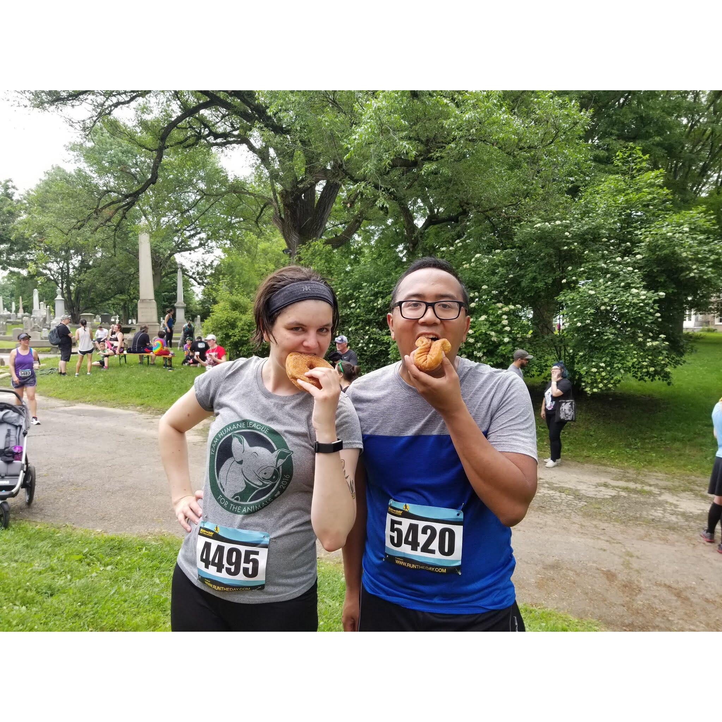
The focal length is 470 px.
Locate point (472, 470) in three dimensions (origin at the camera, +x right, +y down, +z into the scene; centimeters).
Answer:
(31, 31, 132)

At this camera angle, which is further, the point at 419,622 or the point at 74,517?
the point at 74,517

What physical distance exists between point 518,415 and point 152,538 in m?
4.04

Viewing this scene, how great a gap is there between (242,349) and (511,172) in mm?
8005

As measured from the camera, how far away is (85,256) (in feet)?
60.2

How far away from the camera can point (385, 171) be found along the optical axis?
901 cm

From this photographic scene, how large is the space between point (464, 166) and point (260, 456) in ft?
28.8

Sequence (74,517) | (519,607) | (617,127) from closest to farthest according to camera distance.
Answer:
(519,607)
(74,517)
(617,127)

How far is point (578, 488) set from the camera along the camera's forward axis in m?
6.45

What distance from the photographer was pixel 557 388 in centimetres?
737

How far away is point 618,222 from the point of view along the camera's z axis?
862cm

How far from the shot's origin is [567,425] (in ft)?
30.8

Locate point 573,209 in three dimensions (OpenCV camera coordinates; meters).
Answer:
(4.02, -2.85, 8.94)

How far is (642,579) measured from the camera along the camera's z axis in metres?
4.03

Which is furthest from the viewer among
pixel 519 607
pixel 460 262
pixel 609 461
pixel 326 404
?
pixel 460 262

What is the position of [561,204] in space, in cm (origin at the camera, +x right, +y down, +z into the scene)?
(384, -300, 908)

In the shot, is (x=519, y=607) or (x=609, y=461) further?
(x=609, y=461)

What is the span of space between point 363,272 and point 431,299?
30.8ft

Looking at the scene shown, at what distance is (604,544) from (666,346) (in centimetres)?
476

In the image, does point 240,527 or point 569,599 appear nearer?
point 240,527

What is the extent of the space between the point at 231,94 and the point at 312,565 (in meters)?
10.1

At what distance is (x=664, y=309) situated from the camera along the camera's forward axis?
8547mm

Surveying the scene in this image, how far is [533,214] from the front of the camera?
30.0 feet
